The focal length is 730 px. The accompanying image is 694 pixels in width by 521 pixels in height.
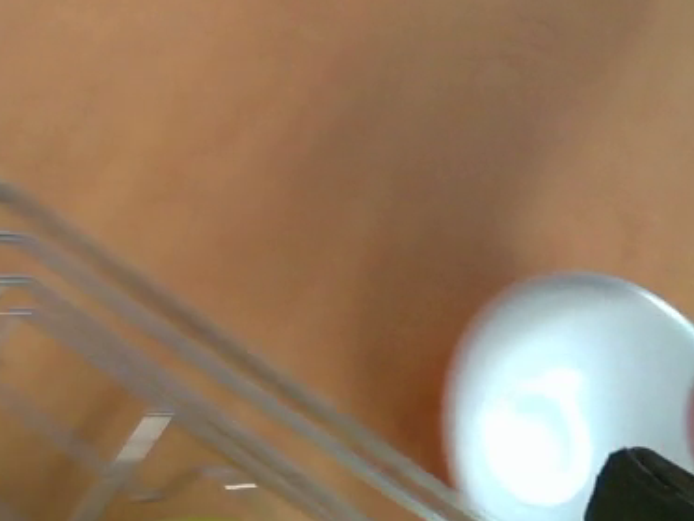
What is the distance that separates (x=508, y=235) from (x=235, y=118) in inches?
5.28

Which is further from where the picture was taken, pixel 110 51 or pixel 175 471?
pixel 110 51

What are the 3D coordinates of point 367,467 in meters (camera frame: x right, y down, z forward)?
(0.007, 0.081, 0.289)

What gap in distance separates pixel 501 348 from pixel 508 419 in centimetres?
3.2

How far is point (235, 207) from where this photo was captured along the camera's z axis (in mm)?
303

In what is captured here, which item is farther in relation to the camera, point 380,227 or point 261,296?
point 380,227

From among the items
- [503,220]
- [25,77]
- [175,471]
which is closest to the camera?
[175,471]

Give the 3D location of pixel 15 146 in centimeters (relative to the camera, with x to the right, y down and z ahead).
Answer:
(-13.4, -4.6, 28.2)

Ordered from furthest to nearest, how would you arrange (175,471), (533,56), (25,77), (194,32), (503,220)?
(533,56), (503,220), (194,32), (25,77), (175,471)

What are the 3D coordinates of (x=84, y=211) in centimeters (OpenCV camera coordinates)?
(-10.6, -2.0, 28.4)

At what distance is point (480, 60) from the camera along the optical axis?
0.361m

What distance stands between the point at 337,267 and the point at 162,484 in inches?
4.38

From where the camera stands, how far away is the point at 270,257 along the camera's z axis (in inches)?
11.90

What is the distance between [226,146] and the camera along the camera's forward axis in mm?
309

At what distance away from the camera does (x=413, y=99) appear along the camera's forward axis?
13.51 inches

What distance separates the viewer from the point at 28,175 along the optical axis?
28.0cm

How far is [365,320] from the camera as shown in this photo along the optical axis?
0.308 m

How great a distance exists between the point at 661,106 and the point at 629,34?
4.3 cm

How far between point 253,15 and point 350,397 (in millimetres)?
177

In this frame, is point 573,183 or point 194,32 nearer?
point 194,32

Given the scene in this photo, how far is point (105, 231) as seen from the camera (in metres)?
0.284

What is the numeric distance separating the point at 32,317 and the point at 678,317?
0.242 metres

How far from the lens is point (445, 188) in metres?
0.336
